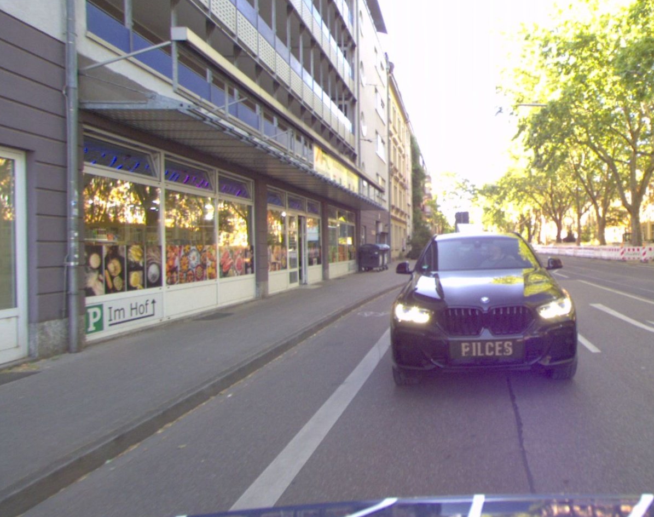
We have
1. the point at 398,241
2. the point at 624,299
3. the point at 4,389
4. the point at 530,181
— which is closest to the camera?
the point at 4,389

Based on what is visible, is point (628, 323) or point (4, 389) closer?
point (4, 389)

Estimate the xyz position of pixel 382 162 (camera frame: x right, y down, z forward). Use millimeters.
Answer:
(4087, -6457, 34004)

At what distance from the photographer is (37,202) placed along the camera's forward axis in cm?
721

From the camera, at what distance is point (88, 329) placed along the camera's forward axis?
8.16 m

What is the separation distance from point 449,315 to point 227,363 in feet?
11.9

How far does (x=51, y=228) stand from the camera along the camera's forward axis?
24.2ft

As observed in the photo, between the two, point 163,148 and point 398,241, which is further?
point 398,241

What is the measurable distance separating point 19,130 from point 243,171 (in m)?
5.86

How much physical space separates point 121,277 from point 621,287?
538 inches

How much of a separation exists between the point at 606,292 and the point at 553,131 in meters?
24.1

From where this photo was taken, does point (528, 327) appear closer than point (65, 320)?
Yes

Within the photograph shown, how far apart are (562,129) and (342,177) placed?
79.5ft

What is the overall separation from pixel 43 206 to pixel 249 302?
252 inches

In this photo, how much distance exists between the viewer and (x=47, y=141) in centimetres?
735

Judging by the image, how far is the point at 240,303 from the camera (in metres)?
12.8

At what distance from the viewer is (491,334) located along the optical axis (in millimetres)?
4482

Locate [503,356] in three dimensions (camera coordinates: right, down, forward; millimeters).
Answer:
(1652, 922, 4412)

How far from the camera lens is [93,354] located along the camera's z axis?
8.09 metres

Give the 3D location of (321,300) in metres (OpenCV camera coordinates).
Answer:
(0.08, 1.13, 14.17)

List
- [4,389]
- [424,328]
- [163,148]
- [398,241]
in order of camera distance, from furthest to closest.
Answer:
1. [398,241]
2. [163,148]
3. [4,389]
4. [424,328]

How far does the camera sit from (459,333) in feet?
15.7

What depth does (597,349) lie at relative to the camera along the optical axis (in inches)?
261
